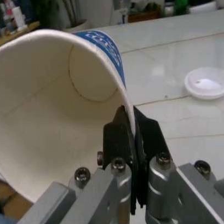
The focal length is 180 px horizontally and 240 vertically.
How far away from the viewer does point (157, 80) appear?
0.475 meters

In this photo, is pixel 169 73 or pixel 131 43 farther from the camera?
pixel 131 43

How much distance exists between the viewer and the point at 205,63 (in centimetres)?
48.1

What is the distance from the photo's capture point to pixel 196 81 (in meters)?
0.432

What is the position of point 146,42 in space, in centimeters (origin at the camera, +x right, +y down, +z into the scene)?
(13.1, -19.8, 67.7)

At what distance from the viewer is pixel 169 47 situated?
603 mm

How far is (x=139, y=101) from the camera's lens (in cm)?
42.7

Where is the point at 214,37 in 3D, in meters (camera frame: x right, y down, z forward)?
(0.333, -0.181, 0.575)

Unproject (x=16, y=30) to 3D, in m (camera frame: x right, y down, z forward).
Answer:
(-0.971, -0.616, 1.764)

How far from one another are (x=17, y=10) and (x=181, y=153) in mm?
1930

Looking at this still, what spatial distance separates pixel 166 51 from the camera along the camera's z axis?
1.925 feet

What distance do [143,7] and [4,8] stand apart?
5.100ft

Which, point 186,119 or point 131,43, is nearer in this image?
point 186,119

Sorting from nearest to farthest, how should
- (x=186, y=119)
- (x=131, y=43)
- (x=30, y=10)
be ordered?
(x=186, y=119), (x=131, y=43), (x=30, y=10)

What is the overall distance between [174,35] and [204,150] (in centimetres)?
46.1

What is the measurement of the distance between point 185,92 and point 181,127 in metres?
0.101

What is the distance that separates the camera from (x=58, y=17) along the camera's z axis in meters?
3.028

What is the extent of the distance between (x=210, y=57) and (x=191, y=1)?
0.474 meters

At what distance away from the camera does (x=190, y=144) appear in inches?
12.14

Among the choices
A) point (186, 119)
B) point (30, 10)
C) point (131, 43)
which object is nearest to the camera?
point (186, 119)

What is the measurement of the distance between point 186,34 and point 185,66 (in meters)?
0.201

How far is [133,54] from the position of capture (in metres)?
0.628
